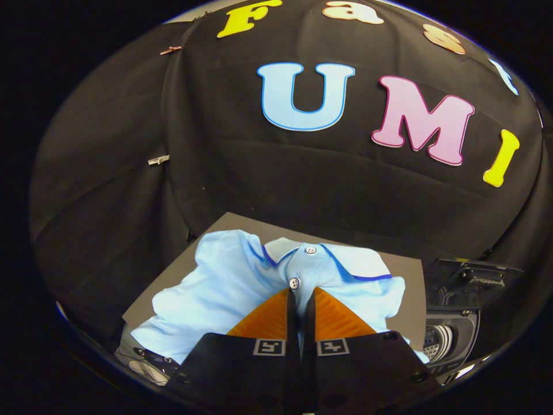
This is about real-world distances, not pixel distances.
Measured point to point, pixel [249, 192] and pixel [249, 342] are 81.1 cm apart.
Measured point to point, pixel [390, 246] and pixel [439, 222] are 27.3 cm apart.
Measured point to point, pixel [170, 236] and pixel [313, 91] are 102.9 cm apart.
